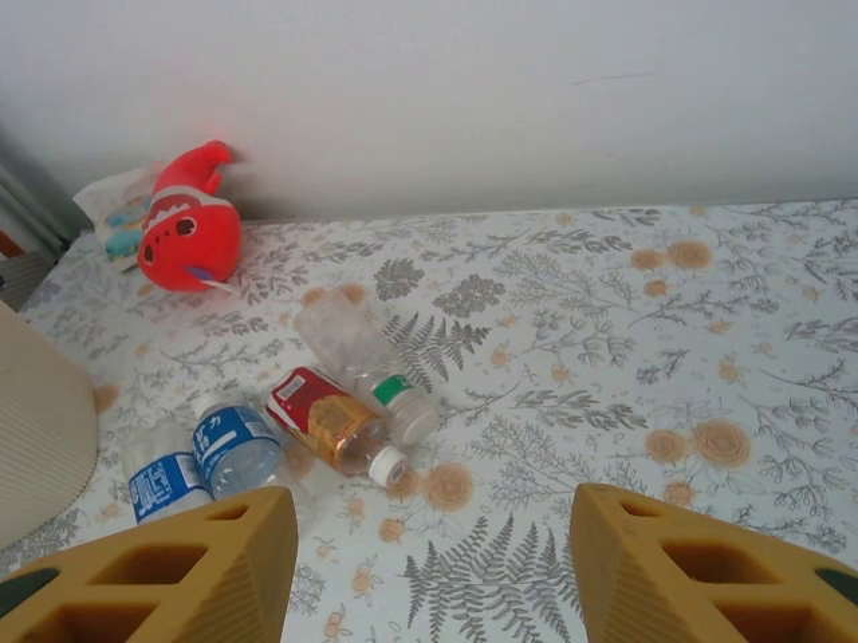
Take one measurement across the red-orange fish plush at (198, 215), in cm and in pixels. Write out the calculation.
True span ~ 10.3 cm
Edges: (148, 215), (237, 215)
Span in the image = 237 - 148 = 89 px
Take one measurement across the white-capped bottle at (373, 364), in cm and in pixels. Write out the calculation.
True span ~ 5.7 cm
Edges: (347, 390), (393, 346)
Span in the image = sqrt((393 - 347)**2 + (390 - 346)**2) = 64 px
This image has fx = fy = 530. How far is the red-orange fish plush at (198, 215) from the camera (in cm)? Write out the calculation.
Depth = focal length * true span / span in the image = 530 * 10.3 / 89 = 61.3 cm
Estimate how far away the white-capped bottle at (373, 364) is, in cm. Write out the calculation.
Depth = focal length * true span / span in the image = 530 * 5.7 / 64 = 47.2 cm
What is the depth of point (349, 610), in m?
0.391
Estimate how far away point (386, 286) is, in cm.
59.1
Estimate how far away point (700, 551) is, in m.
0.071
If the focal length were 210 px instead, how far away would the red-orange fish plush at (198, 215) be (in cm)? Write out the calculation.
Depth = focal length * true span / span in the image = 210 * 10.3 / 89 = 24.3 cm
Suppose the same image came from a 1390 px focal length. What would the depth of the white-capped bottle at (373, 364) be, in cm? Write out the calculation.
Depth = focal length * true span / span in the image = 1390 * 5.7 / 64 = 123.8 cm
